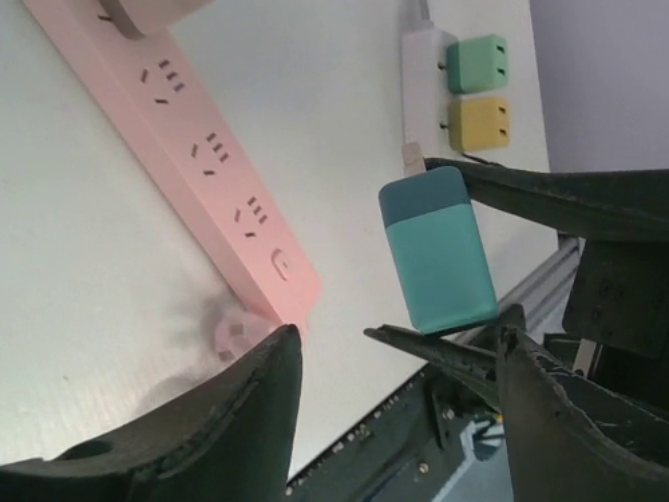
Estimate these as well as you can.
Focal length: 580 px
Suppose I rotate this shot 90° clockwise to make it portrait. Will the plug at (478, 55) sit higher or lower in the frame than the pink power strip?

lower

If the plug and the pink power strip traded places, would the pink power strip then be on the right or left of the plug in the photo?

right

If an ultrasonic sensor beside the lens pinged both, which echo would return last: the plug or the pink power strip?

the plug

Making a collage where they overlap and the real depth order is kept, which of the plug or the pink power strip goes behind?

the plug

